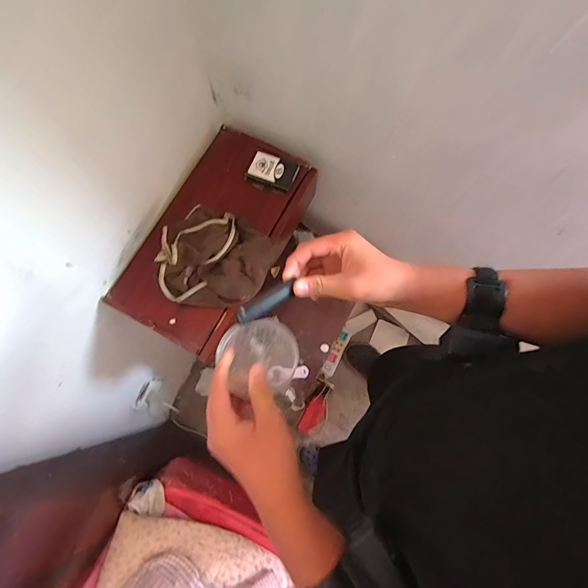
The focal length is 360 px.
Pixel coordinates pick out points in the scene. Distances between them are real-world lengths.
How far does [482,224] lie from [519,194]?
0.104 metres

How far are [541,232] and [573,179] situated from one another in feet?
0.461

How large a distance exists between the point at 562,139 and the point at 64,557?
1081 mm

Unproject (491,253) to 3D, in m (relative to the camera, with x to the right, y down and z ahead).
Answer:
(0.412, -0.084, 0.745)

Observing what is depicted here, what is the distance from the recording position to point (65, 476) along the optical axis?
65.1 centimetres

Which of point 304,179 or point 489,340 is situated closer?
point 489,340

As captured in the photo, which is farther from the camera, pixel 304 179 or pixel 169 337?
pixel 304 179

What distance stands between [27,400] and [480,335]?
69.6cm

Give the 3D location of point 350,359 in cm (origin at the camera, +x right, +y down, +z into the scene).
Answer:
(20.2, 23.6, 127.7)

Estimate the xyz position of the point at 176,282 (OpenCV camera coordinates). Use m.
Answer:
(-0.205, -0.019, 0.619)

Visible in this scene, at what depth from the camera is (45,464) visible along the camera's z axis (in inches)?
25.28

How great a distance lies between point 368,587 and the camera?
290 millimetres

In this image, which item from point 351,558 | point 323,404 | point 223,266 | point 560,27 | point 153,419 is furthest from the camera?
point 323,404

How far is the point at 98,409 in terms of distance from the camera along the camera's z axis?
80.3 centimetres

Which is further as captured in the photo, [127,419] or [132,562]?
[127,419]

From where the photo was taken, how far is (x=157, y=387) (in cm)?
99.6

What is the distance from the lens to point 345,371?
1.274 metres

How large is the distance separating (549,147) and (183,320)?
0.617m

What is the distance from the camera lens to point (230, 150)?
2.236ft

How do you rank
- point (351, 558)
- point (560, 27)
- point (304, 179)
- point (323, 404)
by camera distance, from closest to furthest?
1. point (351, 558)
2. point (560, 27)
3. point (304, 179)
4. point (323, 404)

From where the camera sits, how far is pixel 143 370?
3.092ft

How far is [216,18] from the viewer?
53.1cm

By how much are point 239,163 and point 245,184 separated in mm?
39
